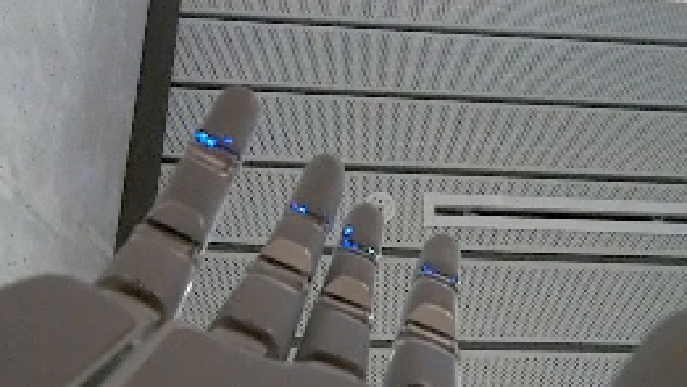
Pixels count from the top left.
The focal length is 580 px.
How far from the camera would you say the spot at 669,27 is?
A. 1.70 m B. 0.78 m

A. 1.70 m

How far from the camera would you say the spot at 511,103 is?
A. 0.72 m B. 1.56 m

B. 1.56 m

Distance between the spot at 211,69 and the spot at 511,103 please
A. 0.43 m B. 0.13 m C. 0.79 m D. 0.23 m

C. 0.79 m

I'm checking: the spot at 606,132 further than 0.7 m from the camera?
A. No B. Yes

B. Yes

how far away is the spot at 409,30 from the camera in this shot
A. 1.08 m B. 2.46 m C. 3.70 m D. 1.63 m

D. 1.63 m

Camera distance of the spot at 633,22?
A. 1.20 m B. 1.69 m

B. 1.69 m

